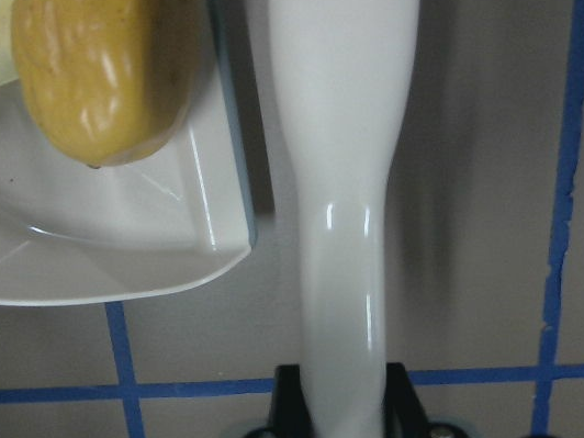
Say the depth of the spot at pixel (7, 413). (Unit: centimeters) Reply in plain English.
It's roughly 30.4 cm from the lens.
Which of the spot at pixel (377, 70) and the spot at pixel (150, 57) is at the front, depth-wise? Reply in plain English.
The nearer one is the spot at pixel (377, 70).
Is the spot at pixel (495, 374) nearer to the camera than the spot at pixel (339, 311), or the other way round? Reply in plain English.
Pretty sure it's the spot at pixel (339, 311).
